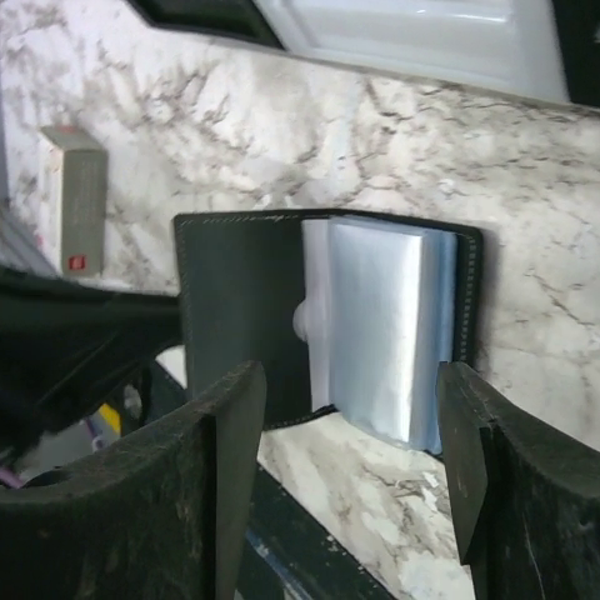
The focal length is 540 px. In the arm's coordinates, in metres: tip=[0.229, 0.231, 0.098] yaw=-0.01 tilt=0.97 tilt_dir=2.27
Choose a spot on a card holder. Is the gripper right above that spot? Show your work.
Card holder: at (241, 269)
Where the gripper would land: (509, 318)
Offset right in the image ≈ -0.103 m
Offset up in the image ≈ 0.015 m
Image right, in the arm's axes = (cos(yaw), sin(yaw)) = (cos(-0.01), sin(-0.01)) = (1.000, -0.010)
Image up, in the arm's axes = (-sin(yaw), cos(yaw)) = (0.010, 1.000)
Move = offset right × image right + offset up × image up = -0.103 × (1.000, -0.010) + 0.015 × (0.010, 1.000) = (-0.103, 0.016) m
Target = tip + move = (0.229, 0.231) + (-0.103, 0.016) = (0.126, 0.247) m
Distance to move = √((-0.103)² + 0.016²) = 0.104 m
Lined up (within 0.02 m)? 0.104 ≥ 0.02, so no
